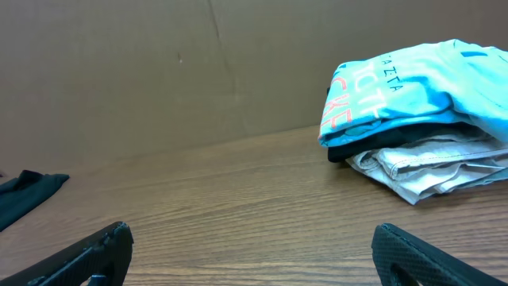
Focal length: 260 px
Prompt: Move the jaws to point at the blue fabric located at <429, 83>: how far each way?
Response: Roughly 216 millimeters to the right and 7 millimeters up.

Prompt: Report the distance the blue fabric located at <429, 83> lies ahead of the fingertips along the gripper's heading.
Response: The blue fabric located at <429, 83>: 244 millimeters.

